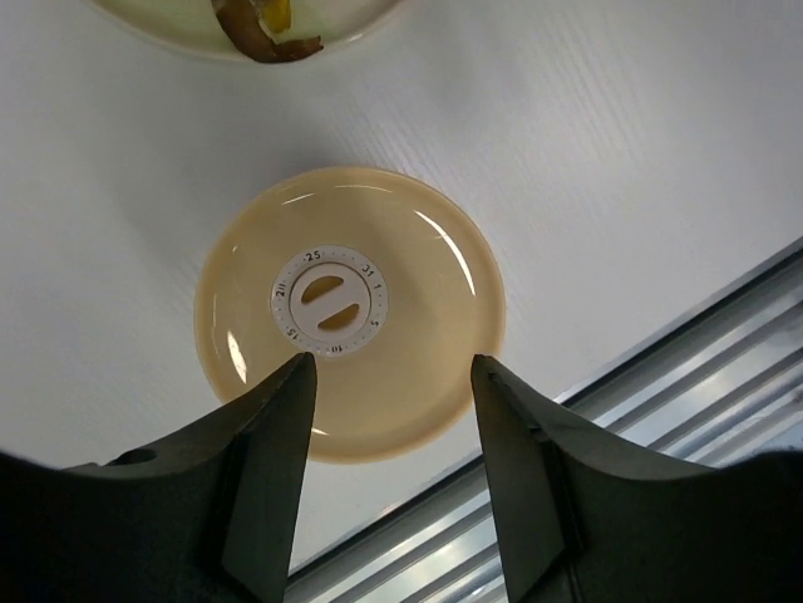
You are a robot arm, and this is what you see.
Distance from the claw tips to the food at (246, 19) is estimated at 155 mm.
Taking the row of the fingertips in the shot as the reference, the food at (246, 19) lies above it.
